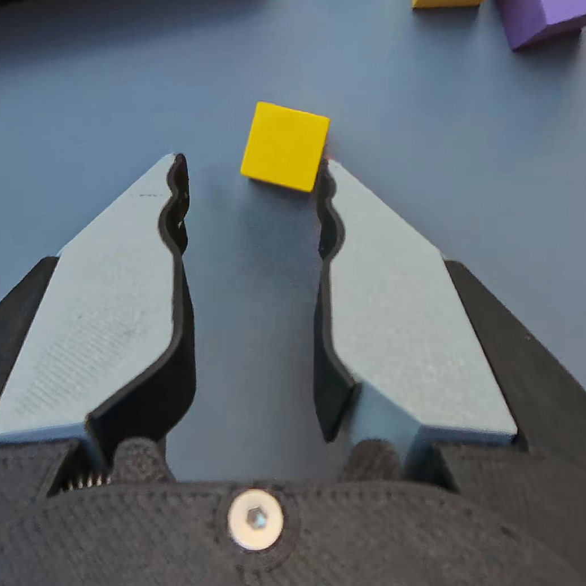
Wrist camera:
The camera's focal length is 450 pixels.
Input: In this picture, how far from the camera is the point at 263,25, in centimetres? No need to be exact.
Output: about 16 centimetres
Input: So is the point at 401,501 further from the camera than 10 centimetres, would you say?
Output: no
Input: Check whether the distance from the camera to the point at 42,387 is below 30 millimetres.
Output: no
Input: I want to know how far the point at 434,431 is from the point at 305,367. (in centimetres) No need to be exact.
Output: about 12 centimetres
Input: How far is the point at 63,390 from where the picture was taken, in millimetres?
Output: about 69 millimetres
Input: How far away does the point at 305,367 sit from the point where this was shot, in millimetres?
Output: about 184 millimetres
